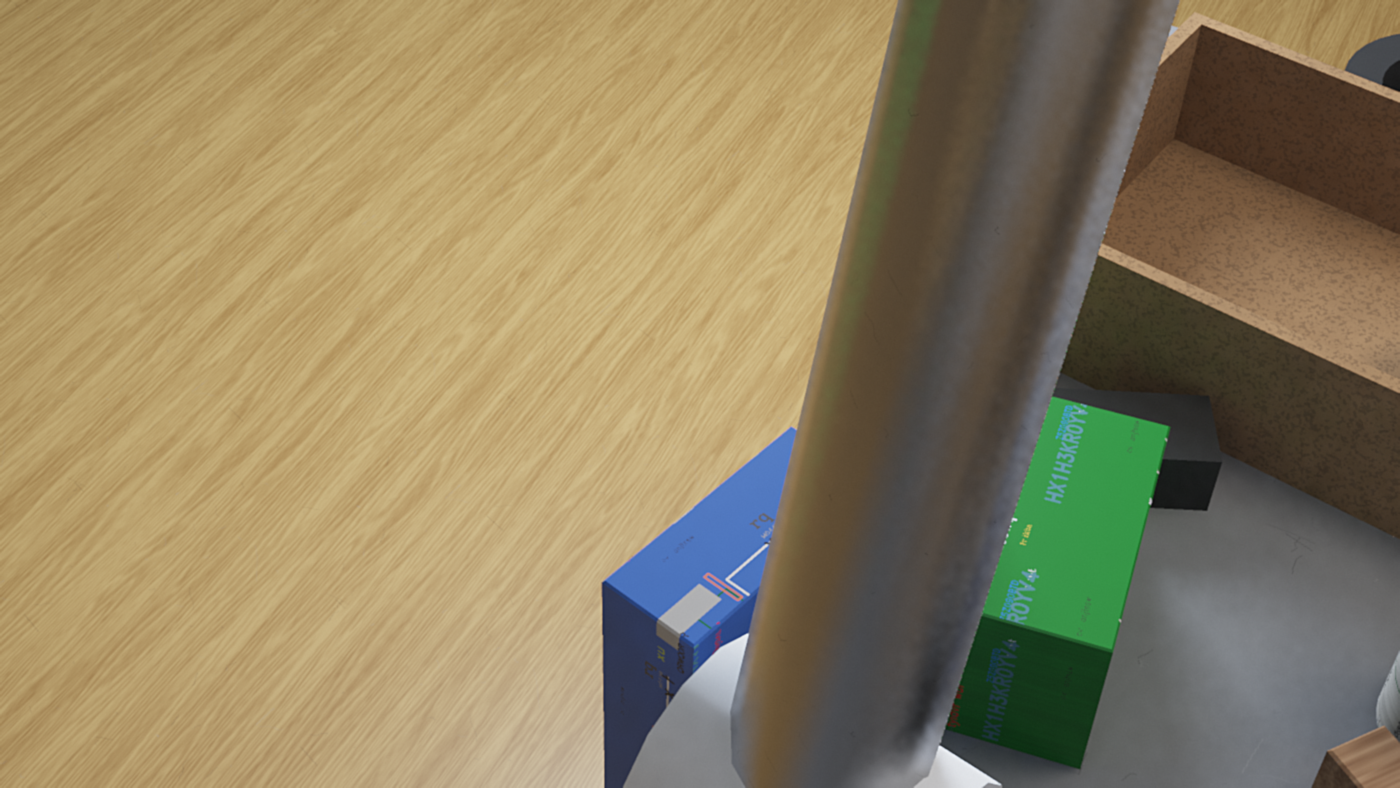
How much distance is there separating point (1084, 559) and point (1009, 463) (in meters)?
0.311

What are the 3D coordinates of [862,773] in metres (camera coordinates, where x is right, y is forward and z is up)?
(0.040, 0.482, -0.093)

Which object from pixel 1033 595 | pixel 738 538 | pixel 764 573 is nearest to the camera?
pixel 764 573

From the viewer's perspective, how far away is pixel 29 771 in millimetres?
1551

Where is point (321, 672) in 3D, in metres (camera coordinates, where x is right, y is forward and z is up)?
(-0.314, 1.628, -0.231)

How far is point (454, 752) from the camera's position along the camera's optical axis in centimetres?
157.5

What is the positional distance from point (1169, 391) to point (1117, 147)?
1.651 feet

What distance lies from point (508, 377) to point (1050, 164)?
1518 millimetres

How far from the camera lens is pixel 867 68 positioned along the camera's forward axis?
2264mm

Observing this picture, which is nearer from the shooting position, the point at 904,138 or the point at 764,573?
the point at 904,138

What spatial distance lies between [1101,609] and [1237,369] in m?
0.179

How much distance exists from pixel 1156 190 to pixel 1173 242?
4.1cm

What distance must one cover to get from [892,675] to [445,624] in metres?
1.239

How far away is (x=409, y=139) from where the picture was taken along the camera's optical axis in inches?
84.49

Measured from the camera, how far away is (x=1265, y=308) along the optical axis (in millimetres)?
946

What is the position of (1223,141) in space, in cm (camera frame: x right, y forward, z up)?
(27.3, 102.2, 13.2)

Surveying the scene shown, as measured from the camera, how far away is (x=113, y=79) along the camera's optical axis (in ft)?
7.251

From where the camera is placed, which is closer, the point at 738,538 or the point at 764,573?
the point at 764,573

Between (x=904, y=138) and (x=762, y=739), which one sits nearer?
(x=904, y=138)

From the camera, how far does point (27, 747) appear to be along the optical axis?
1.567m

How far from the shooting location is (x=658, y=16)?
91.69 inches

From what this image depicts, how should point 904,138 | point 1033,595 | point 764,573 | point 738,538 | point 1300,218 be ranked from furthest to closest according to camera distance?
point 1300,218, point 1033,595, point 738,538, point 764,573, point 904,138

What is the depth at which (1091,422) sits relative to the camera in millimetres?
786
